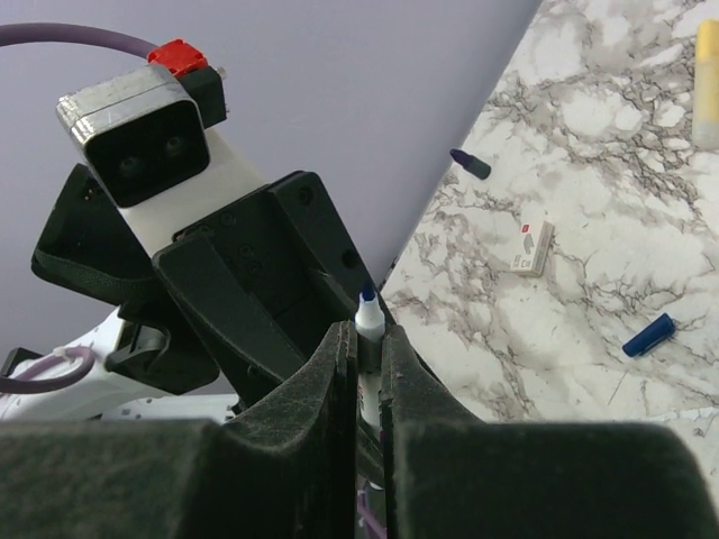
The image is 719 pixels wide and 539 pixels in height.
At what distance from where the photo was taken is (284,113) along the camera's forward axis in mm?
649

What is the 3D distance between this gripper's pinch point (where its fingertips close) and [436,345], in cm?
44.1

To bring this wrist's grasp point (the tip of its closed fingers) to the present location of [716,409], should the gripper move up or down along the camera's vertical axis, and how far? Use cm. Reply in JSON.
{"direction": "down", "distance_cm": 7.2}

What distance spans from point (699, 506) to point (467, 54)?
2.464 ft

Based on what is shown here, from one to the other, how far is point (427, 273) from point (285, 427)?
57.8 centimetres

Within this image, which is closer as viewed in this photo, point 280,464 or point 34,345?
point 280,464

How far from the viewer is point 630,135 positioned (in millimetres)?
439

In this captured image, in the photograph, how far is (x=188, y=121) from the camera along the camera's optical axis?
0.608 ft

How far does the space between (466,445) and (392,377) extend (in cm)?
6.6

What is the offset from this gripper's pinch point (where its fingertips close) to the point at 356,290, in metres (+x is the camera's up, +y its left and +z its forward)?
(0.012, 0.005, 0.046)

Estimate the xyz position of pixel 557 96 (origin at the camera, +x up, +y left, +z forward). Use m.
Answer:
(0.199, -0.227, 0.544)

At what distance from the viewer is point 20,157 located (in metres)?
0.574

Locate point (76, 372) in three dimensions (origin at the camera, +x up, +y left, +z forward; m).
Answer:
(-0.075, 0.204, 0.364)

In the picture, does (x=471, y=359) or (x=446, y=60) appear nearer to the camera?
(x=471, y=359)

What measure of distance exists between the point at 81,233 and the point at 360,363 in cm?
18.2

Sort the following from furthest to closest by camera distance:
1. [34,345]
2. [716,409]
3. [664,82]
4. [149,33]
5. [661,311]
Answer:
[34,345] → [149,33] → [664,82] → [661,311] → [716,409]

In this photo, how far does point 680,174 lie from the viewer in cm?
38.3

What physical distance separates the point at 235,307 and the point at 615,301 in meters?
0.335

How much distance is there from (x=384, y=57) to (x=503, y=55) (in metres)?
0.189

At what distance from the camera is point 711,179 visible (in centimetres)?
35.9

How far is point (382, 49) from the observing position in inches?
25.82

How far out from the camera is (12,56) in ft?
1.763

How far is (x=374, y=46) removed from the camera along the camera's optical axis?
65.1 cm

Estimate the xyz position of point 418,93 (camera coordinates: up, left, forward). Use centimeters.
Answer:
(25.1, -8.5, 69.3)

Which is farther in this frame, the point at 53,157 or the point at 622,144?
the point at 53,157

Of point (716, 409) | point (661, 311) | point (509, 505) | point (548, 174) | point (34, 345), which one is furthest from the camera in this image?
point (34, 345)

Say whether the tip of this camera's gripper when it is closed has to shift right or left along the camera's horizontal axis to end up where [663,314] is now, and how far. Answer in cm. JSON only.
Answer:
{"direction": "right", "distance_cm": 22.2}
